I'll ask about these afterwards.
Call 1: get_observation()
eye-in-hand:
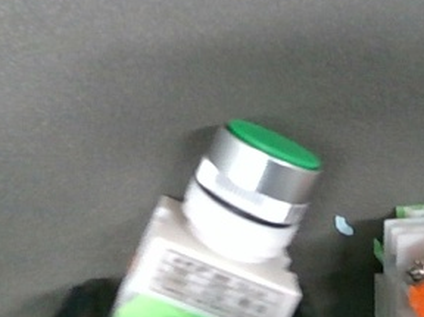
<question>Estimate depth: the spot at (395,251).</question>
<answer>14.3 centimeters.</answer>
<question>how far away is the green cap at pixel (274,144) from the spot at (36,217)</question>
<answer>6.9 centimeters.</answer>
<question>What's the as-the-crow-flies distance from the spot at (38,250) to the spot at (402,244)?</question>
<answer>9.6 centimeters.</answer>
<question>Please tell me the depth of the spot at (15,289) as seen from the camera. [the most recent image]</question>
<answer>16.1 centimeters.</answer>
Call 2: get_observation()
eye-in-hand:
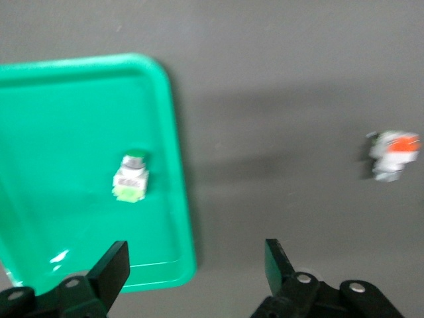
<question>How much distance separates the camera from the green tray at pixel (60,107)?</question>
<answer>30.6 centimeters.</answer>
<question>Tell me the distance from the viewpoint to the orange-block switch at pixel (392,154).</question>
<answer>32.8 centimeters.</answer>
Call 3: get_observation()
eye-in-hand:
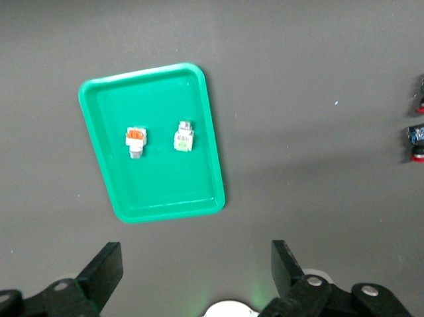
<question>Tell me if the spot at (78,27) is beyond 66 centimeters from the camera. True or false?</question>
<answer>False.</answer>
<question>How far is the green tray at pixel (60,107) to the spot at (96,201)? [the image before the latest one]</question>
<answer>13.4 centimeters.</answer>
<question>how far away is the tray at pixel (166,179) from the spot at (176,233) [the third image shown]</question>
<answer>14.8 centimeters.</answer>
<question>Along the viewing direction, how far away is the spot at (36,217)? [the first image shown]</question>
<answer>15.6 centimeters.</answer>
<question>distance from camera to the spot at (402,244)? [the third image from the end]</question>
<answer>14.1 centimeters.</answer>
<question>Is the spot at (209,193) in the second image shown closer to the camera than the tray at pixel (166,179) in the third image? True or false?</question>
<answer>True.</answer>
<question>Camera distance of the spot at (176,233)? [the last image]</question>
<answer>64.7 centimeters.</answer>
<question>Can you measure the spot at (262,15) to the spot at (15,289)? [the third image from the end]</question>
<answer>10.1 centimeters.</answer>
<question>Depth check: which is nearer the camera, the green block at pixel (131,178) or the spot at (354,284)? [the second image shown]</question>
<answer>The spot at (354,284).</answer>
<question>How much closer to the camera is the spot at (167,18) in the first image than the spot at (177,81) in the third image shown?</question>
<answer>38.8 centimeters.</answer>
